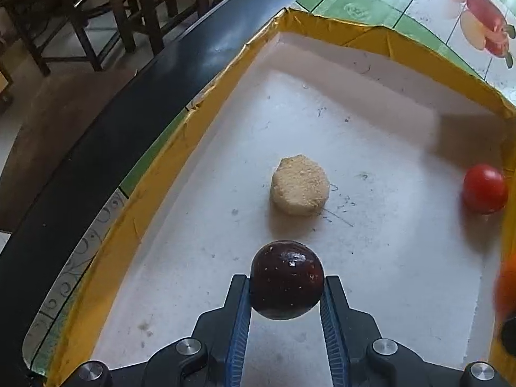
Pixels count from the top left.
Find the true width of the dark plum seen at (287,279).
1. 14 millimetres
2. 49 millimetres
3. 27 millimetres
3

When you look at this picture and think about how far things are from the camera, which would you say is nearer, the yellow-rimmed box seen at (161,160) or the dark plum seen at (287,279)?
1. the dark plum
2. the yellow-rimmed box
1

Work out how far the red tomato seen at (484,187) is from the camera's viewpoint.
1. 171 millimetres
2. 99 millimetres
1

